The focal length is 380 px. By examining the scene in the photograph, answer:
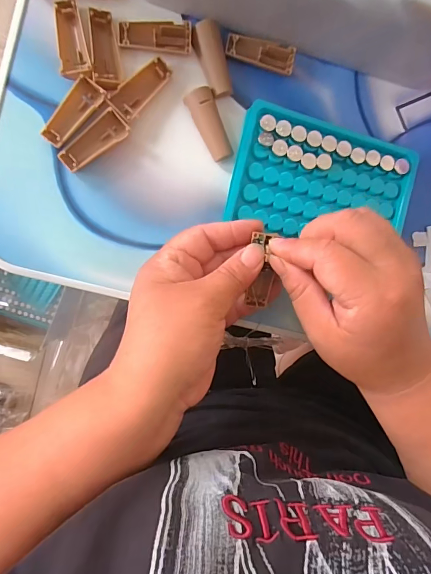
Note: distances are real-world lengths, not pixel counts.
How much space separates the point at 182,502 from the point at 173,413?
0.045 m

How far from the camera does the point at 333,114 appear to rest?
293mm

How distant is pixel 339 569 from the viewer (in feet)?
0.551

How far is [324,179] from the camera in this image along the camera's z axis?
0.908 feet

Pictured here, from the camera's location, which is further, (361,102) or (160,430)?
(361,102)

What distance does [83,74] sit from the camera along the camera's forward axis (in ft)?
0.830

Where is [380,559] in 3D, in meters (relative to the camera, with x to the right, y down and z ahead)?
(0.076, 0.125, 0.174)

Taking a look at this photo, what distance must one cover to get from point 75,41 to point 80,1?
27mm

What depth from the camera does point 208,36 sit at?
266 millimetres

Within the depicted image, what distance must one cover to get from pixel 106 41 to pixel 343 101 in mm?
180

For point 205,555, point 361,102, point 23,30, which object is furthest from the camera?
point 361,102

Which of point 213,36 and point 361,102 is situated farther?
point 361,102

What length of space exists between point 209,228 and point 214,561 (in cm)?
17.5

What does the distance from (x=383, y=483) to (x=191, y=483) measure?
14.1 cm

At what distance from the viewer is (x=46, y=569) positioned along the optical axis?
0.159 m

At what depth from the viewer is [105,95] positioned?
0.254 meters

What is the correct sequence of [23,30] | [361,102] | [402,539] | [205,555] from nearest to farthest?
1. [205,555]
2. [402,539]
3. [23,30]
4. [361,102]

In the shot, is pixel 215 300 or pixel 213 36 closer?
pixel 215 300

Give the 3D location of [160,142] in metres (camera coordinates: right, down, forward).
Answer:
(-0.039, -0.104, 0.272)

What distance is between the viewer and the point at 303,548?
0.576 feet

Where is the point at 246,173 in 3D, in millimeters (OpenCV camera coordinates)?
(22, -81, 269)

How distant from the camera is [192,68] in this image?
274 millimetres

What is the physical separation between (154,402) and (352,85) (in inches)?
10.90
